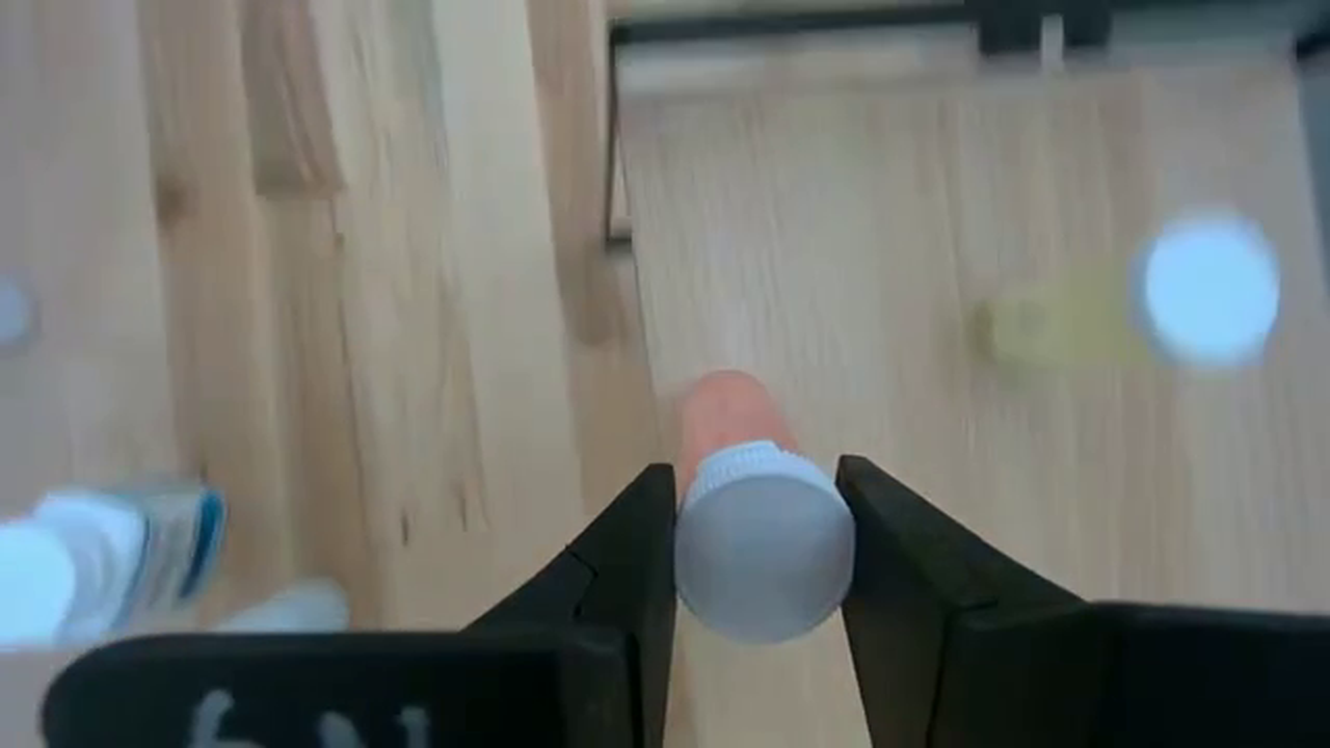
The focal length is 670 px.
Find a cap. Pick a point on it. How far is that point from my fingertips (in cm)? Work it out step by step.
Where the fingertips would meet: pixel (741, 493), depth ≈ 10.9 cm
Cap: pixel (1208, 262), depth ≈ 12.3 cm
Forward = object depth − fingertip depth = 12.3 − 10.9 = 1.4 cm
Right of the fingertips ≈ 8.8 cm
Down from the fingertips ≈ -4.0 cm
Distance = √(forward² + right² + down²) = √(1.4² + 8.8² + (-4.0)²) = 9.8 cm
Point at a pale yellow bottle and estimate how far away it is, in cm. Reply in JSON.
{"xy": [1179, 304], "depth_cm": 12.2}
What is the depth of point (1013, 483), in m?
0.181
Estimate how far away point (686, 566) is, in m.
0.090
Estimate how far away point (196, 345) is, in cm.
30.0
